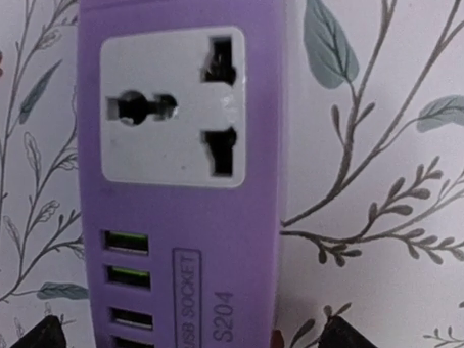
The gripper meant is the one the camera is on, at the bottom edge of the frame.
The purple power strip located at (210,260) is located 35 mm from the end effector's fingertips.
